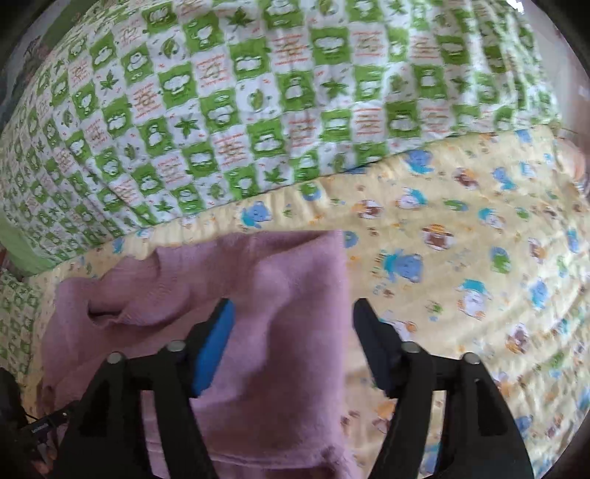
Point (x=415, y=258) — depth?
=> ~0.171 m
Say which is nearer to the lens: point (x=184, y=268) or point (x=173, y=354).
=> point (x=173, y=354)
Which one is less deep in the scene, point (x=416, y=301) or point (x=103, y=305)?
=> point (x=416, y=301)
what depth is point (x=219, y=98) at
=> ~0.188 m
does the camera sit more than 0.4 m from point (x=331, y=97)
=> no
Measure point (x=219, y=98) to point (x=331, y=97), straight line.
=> ~0.113 m
